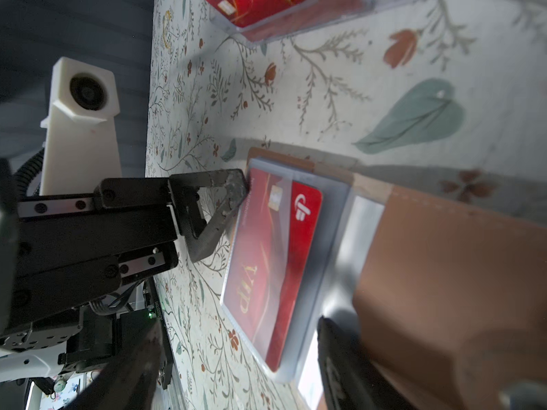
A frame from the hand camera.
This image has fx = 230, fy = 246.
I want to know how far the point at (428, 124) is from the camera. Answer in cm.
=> 8.2 centimeters
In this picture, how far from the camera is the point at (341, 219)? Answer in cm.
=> 9.7 centimeters
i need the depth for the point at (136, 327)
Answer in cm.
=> 37.7 centimeters
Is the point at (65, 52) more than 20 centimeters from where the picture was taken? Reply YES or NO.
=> YES
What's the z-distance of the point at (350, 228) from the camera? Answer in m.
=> 0.094 meters
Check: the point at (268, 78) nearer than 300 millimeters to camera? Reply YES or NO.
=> YES
